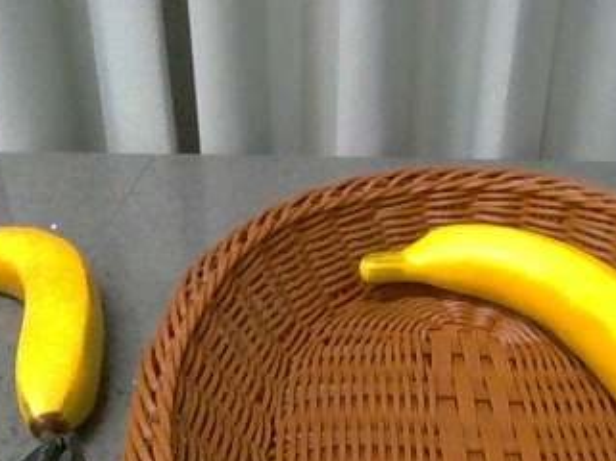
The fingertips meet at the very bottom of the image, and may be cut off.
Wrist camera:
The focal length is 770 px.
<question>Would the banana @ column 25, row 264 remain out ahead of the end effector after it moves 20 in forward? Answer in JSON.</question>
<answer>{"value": false}</answer>
